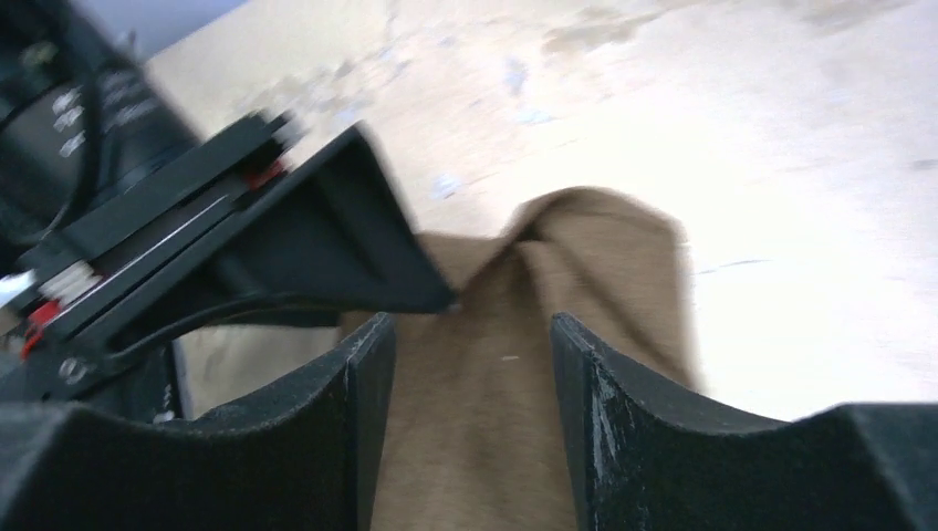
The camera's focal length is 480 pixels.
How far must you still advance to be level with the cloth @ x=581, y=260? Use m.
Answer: 0.059 m
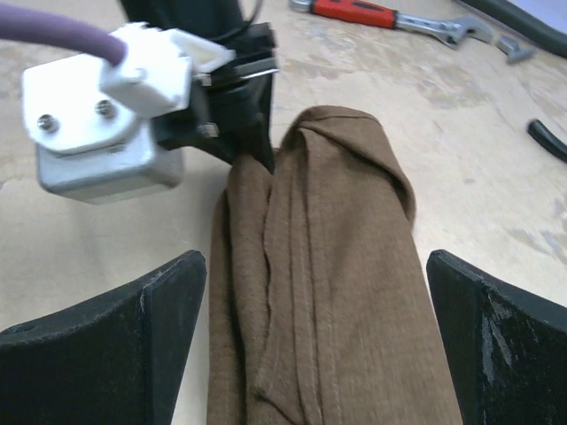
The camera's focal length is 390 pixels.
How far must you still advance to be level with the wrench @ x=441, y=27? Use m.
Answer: 0.393 m
